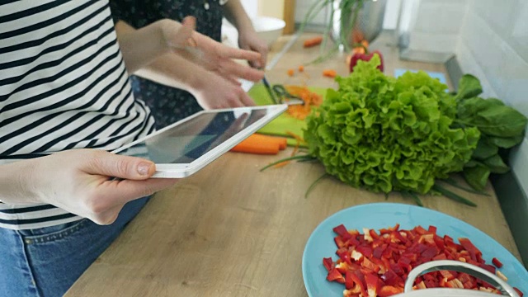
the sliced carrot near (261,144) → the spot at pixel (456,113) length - 319 mm
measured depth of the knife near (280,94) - 1174 mm
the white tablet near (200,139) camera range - 763 mm
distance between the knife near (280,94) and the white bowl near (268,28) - 314 mm
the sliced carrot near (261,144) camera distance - 977 mm
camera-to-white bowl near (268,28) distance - 1426 mm
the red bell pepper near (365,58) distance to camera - 1181 mm
